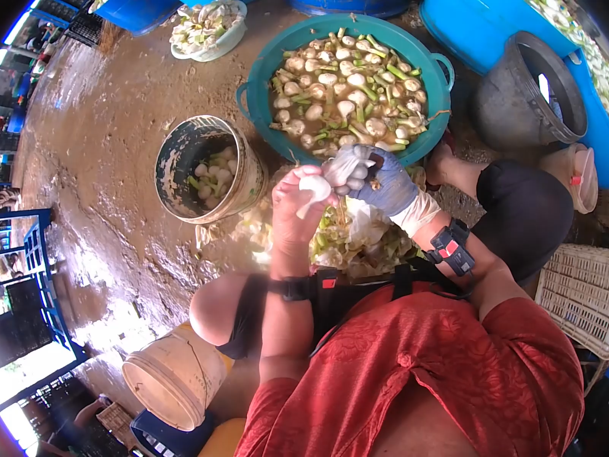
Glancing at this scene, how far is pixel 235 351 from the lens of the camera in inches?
13.59

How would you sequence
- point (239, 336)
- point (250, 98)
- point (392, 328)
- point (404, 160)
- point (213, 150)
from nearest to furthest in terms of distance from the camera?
point (392, 328) → point (239, 336) → point (404, 160) → point (250, 98) → point (213, 150)

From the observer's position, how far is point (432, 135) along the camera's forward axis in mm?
478

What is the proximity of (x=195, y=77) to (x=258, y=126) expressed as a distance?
1.695 feet

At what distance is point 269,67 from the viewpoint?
1.746ft

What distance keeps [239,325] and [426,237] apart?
12.49 inches

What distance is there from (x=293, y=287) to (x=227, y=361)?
1.858ft

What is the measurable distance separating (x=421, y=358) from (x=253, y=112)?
23.42 inches

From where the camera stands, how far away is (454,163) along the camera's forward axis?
47.5cm

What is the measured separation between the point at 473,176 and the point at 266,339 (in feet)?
1.70

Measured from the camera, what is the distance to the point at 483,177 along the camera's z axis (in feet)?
1.16

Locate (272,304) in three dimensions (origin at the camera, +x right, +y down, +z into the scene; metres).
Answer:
(-0.048, 0.114, 0.332)

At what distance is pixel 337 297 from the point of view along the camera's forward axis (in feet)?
3.07

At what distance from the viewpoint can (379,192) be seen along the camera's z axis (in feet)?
1.02

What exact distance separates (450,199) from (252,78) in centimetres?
66.8

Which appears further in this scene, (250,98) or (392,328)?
(250,98)

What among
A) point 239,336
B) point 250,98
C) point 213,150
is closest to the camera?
point 239,336

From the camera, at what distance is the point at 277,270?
334 millimetres

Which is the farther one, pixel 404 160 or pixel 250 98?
pixel 250 98

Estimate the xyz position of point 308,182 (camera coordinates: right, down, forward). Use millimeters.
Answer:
(5, -59, 293)

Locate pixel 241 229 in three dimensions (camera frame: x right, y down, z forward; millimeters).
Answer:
(-197, 2, 710)

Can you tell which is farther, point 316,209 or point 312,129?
point 312,129

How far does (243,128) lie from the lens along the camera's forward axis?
2.266ft
